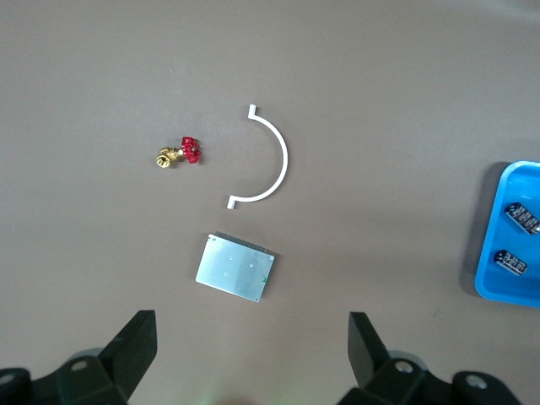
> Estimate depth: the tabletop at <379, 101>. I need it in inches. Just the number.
23.7
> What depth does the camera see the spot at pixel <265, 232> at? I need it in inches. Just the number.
25.5
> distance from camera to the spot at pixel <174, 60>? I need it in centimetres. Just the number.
61.3
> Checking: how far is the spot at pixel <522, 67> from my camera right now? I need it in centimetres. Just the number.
58.2
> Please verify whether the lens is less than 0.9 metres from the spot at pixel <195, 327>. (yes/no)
Yes.
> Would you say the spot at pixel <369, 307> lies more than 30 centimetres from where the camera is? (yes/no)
Yes.
